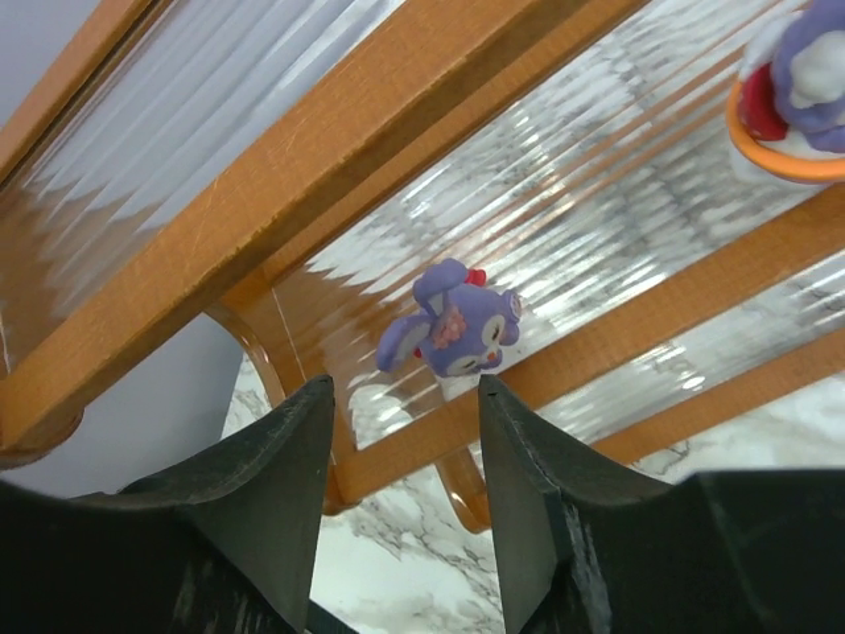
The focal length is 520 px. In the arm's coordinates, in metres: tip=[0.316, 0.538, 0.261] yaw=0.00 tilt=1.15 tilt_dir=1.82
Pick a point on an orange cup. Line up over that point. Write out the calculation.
Orange cup: at (800, 168)
Where the gripper would land: (586, 411)
Gap right in the picture: about 0.106 m
Gap up in the picture: about 0.059 m
Picture right, in the arm's axes = (cos(yaw), sin(yaw)) = (cos(0.00), sin(0.00)) = (1.000, 0.000)
Picture up, in the arm's axes = (-sin(yaw), cos(yaw)) = (0.000, 1.000)
Move = gap right * picture right + gap up * picture up = 0.106 * (1.000, 0.000) + 0.059 * (0.000, 1.000) = (0.106, 0.059) m
Goal = tip + move = (0.316, 0.538) + (0.106, 0.059) = (0.422, 0.597) m
Distance to move = sqrt(0.106^2 + 0.059^2) = 0.121 m
Lined up before moving (within 0.02 m)? 0.121 >= 0.02, so no
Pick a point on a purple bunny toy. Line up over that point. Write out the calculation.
Purple bunny toy: at (452, 330)
Where the gripper would land: (586, 411)
Gap right in the picture: about 0.003 m
Gap up in the picture: about 0.021 m
Picture right, in the arm's axes = (cos(yaw), sin(yaw)) = (cos(0.00), sin(0.00)) = (1.000, 0.000)
Picture up, in the arm's axes = (-sin(yaw), cos(yaw)) = (0.000, 1.000)
Move = gap right * picture right + gap up * picture up = 0.003 * (1.000, 0.000) + 0.021 * (0.000, 1.000) = (0.003, 0.021) m
Goal = tip + move = (0.316, 0.538) + (0.003, 0.021) = (0.319, 0.559) m
Distance to move = sqrt(0.003^2 + 0.021^2) = 0.021 m
Lined up before moving (within 0.02 m)? 0.021 >= 0.02, so no
